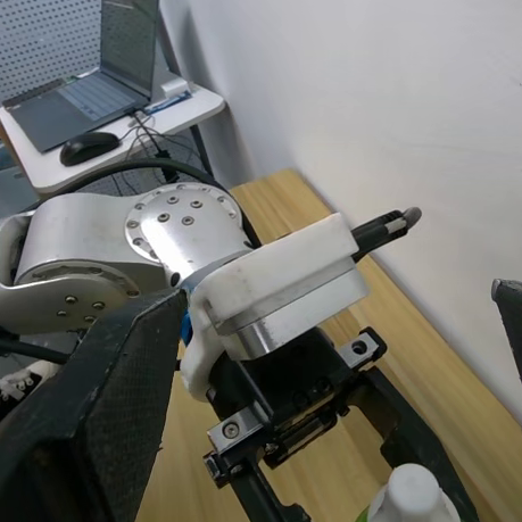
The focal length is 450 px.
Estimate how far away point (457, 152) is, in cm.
29.2
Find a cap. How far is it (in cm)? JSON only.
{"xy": [407, 504], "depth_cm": 10.7}
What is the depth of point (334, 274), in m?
0.135
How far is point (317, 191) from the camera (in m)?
0.560
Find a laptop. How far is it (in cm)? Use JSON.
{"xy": [90, 93], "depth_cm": 94.2}
